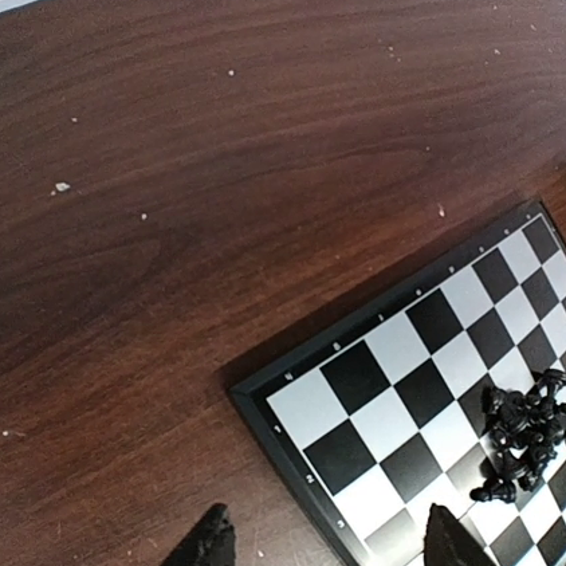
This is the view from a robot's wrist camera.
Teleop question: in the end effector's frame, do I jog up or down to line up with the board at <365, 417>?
To aim directly at the board at <365, 417>, the end effector must shift, in its own frame, down.

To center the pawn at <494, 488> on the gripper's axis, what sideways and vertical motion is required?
In the end effector's frame, pointing the fingers straight at the pawn at <494, 488> calls for a shift of 0.103 meters to the right and 0.128 meters down.

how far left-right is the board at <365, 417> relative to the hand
Centering the tool tip on the board calls for a sideways translation of 0.019 meters to the right.

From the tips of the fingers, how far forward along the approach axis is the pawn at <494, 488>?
The forward distance from the fingertips along the approach axis to the pawn at <494, 488> is 0.117 meters.

